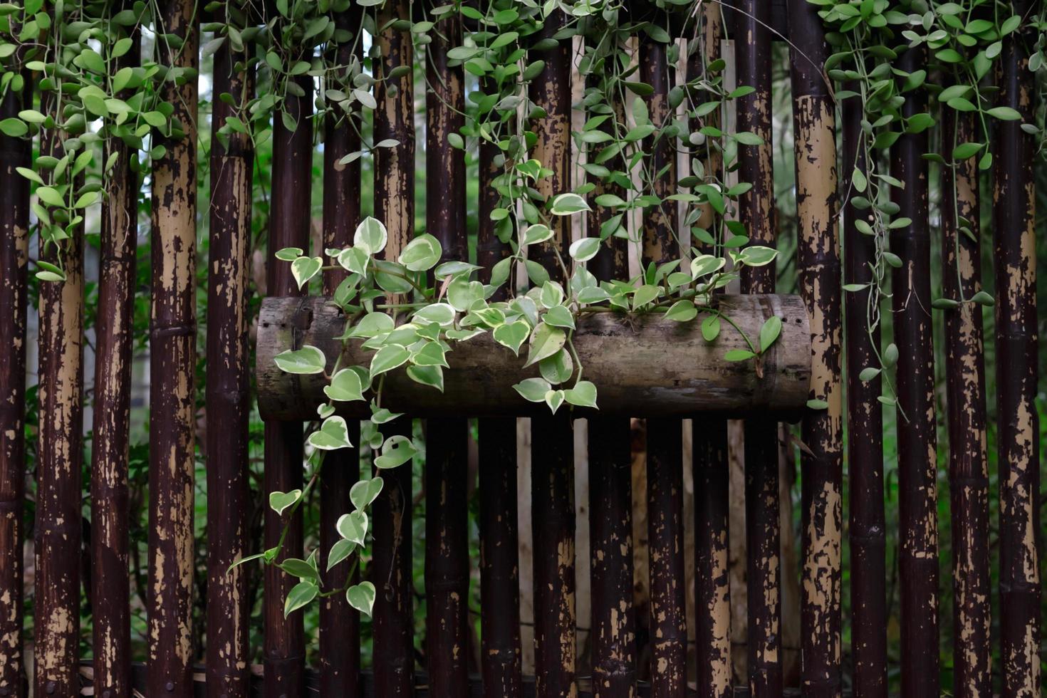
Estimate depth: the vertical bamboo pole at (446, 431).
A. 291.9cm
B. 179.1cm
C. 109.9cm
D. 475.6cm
C
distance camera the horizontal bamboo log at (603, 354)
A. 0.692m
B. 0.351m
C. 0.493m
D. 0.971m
D
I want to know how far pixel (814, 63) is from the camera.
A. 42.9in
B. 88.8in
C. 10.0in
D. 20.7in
A
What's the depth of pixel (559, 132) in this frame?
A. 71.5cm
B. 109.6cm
B
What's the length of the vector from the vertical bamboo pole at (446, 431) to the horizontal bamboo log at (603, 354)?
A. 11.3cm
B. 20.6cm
B
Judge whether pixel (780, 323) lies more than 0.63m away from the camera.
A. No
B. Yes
B
